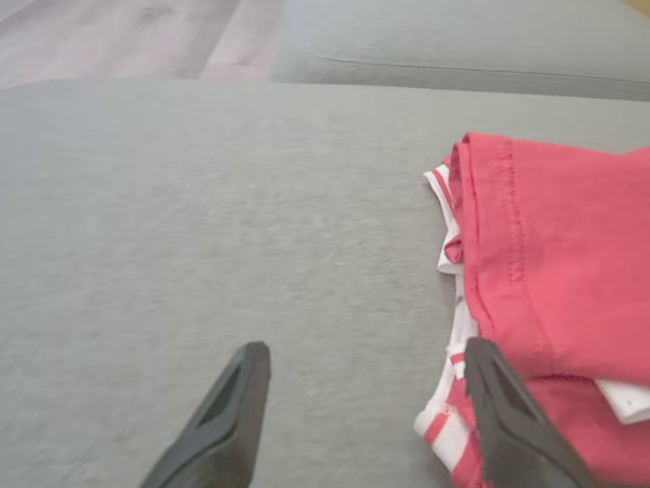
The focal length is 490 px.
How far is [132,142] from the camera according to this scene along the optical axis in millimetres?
301

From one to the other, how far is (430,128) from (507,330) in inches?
7.52

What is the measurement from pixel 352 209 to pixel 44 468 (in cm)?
15.9

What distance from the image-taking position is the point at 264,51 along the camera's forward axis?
160.6 cm

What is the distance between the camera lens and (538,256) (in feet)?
0.558

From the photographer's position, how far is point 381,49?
22.27 inches

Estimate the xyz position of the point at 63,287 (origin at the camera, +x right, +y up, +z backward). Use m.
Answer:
(-0.104, -0.018, -0.202)

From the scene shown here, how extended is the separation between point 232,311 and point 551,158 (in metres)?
0.139

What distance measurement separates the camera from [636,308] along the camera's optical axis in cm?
15.1

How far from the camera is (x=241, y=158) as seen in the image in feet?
0.923

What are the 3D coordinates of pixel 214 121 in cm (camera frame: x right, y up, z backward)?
(-6.8, 7.5, -32.5)

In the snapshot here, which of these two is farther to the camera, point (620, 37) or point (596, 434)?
point (620, 37)

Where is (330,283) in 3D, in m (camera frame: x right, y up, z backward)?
(0.002, -0.016, -0.200)

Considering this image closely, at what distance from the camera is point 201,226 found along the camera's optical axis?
0.230 metres

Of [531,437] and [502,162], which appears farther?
[502,162]

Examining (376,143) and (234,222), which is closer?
(234,222)

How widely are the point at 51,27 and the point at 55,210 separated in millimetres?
1764

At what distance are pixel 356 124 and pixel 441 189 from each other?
104mm

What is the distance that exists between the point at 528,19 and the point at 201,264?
0.568 meters

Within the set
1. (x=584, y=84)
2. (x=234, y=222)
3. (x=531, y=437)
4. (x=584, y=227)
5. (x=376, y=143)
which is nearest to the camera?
(x=531, y=437)

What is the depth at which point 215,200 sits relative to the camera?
0.812 feet

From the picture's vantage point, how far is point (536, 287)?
0.161 m

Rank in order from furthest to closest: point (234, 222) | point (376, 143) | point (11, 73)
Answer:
point (11, 73) → point (376, 143) → point (234, 222)
